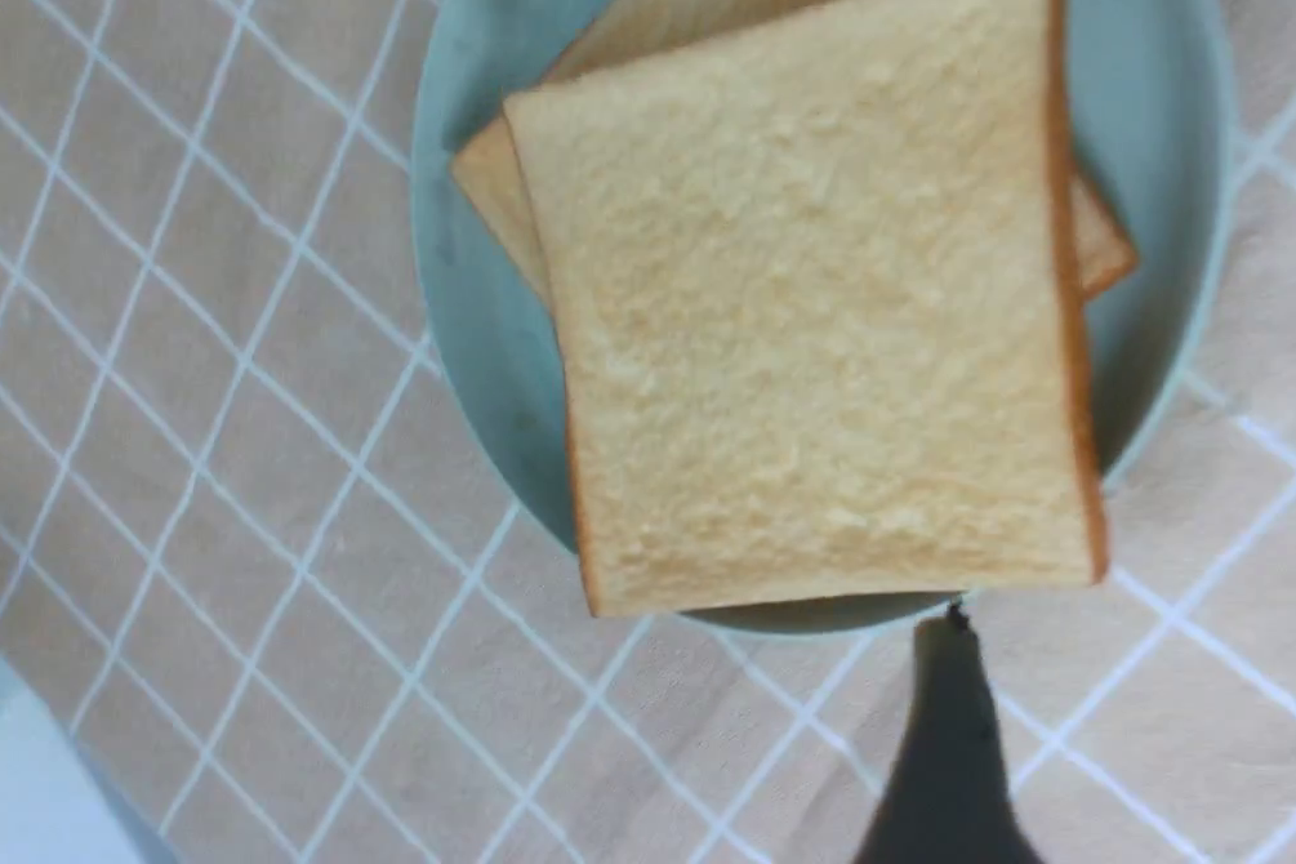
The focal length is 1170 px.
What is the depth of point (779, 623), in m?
0.264
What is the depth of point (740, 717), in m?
0.298
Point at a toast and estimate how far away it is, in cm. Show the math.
Position in the image: (833, 433)
Endpoints: (783, 18), (825, 596)
Size in the image = sqrt((825 - 783)^2 + (596 - 18)^2) = 580 px
Actual size: about 11.4 cm
Distance = focal length * actual size / size in the image = 1170 * 11.4 / 580 = 23.0 cm
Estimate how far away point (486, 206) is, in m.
0.276
